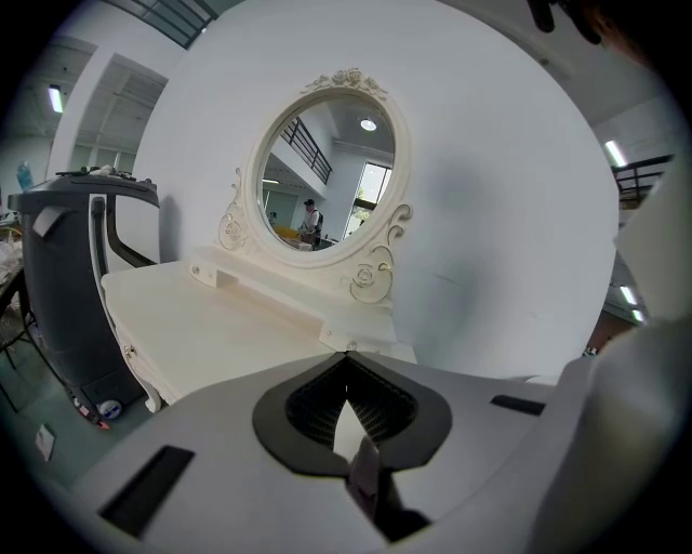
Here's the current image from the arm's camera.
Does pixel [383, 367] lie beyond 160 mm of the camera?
No.
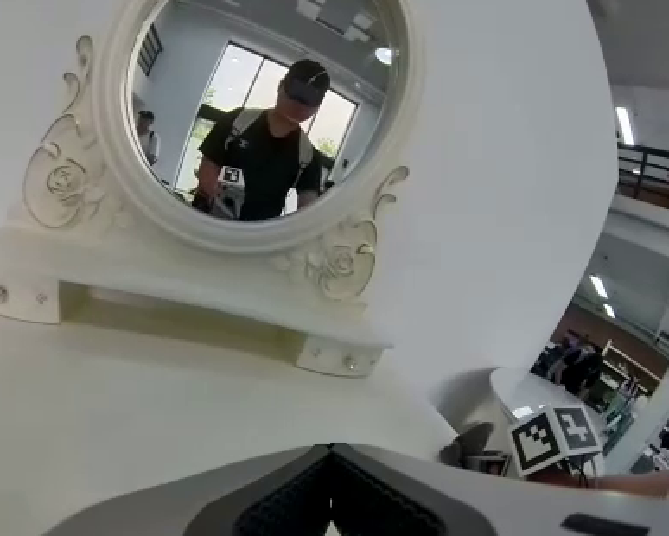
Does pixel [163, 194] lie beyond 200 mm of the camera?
Yes.
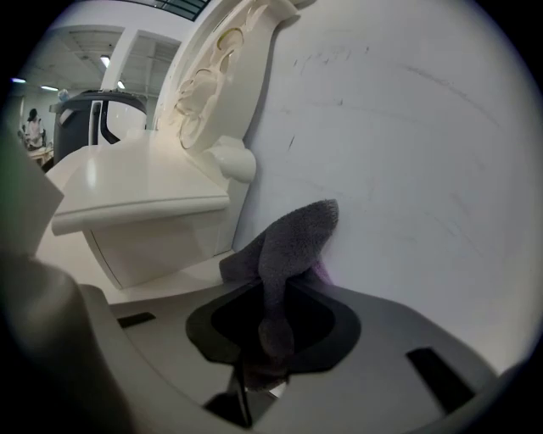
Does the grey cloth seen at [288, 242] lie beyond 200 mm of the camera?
No.
